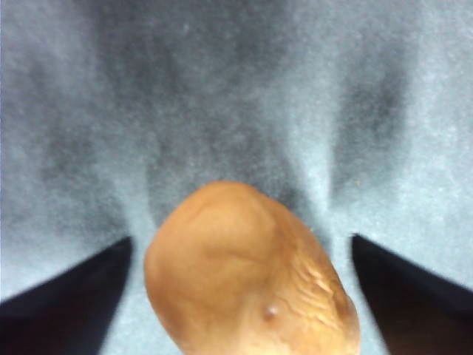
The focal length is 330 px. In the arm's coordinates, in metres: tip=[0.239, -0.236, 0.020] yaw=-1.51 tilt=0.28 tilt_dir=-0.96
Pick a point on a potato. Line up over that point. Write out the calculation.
Potato: pixel (247, 277)
Spot straight below the gripper: (241, 245)
Offset right in the image ≈ -0.008 m
Offset up in the image ≈ 0.007 m, ignoring height (the point only appears below the landing spot because of the viewpoint)
Image right, in the arm's axes = (cos(yaw), sin(yaw)) = (cos(-1.51), sin(-1.51)) = (0.061, -0.998)
Image up, in the arm's axes = (-sin(yaw), cos(yaw)) = (0.998, 0.061)
Move = offset right × image right + offset up × image up = -0.008 × (0.061, -0.998) + 0.007 × (0.998, 0.061) = (0.006, 0.008) m
Goal = tip + move = (0.239, -0.236) + (0.006, 0.008) = (0.245, -0.228) m
Distance to move = √(0.006² + 0.008²) = 0.010 m
Already lined up (within 0.02 m)? 0.010 < 0.02, so yes
